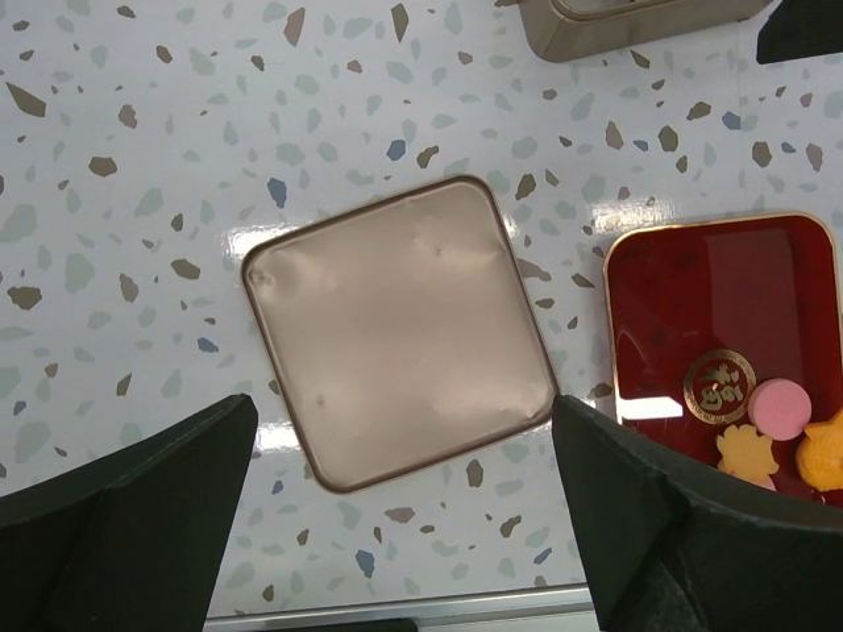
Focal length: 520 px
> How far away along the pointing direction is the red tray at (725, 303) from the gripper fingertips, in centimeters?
roughly 17.6 centimeters
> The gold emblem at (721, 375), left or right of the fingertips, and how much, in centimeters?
right by 22.3 centimeters
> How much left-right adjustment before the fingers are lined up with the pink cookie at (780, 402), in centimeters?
right by 26.4 centimeters
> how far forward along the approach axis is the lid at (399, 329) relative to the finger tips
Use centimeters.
roughly 15.8 centimeters
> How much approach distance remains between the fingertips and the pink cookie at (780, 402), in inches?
roughly 4.7 inches
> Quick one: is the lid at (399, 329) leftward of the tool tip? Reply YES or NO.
YES
